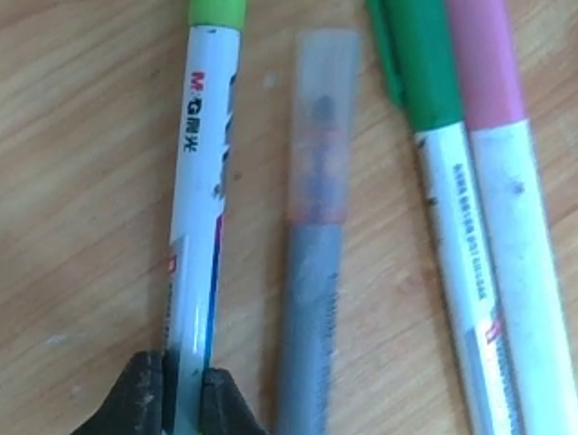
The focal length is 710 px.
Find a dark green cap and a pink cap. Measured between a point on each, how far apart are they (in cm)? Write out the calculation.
Dark green cap: pixel (408, 2), depth: about 14.2 cm
Pink cap: pixel (486, 48), depth: about 14.7 cm
Difference in the image plane: about 1.9 cm
Depth difference = 14.7 - 14.2 = 0.5 cm
Distance = sqrt(difference in the image plane^2 + depth difference^2) = sqrt(1.9^2 + 0.5^2) = 2.0 cm
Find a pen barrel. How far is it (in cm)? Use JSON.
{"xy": [197, 212], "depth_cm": 13.8}
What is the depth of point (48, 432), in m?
0.150
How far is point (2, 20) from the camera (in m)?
0.135
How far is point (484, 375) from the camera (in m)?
0.163
